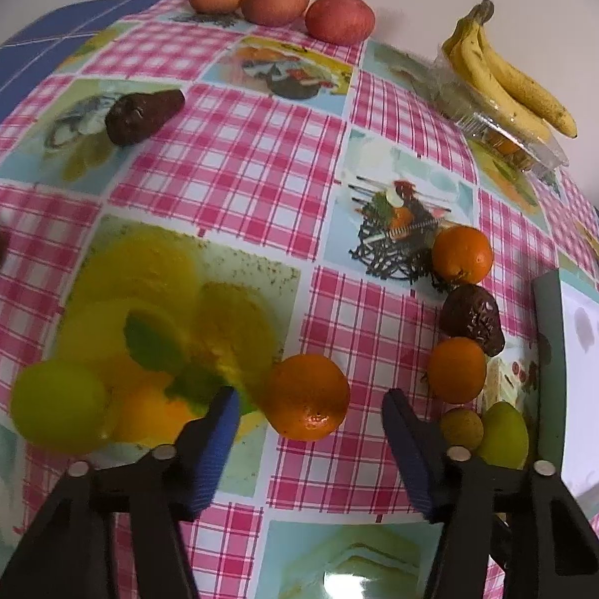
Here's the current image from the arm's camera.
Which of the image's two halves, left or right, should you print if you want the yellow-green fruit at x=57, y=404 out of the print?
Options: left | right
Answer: right
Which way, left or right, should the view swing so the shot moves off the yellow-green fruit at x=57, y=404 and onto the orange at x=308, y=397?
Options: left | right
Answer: right
